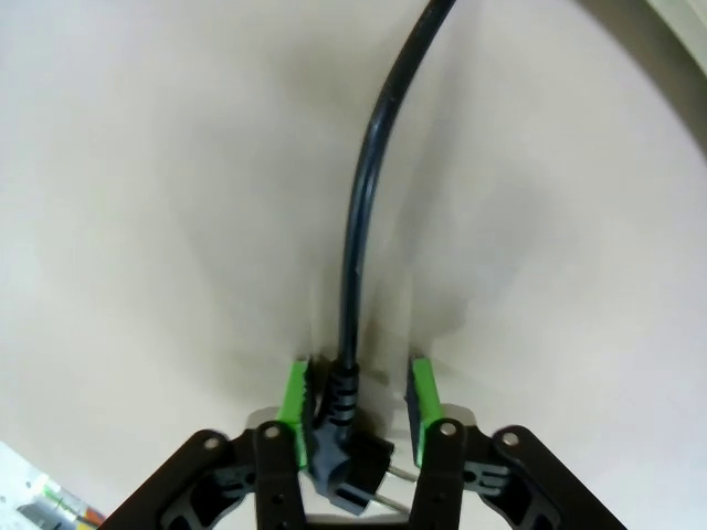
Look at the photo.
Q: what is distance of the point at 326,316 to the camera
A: About 14.6 centimetres.
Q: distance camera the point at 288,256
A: About 13.8 centimetres.
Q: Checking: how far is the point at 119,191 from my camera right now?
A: About 12.9 centimetres.
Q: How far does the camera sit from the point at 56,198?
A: About 13.0 centimetres.
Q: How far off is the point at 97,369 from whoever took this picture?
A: About 16.2 centimetres.
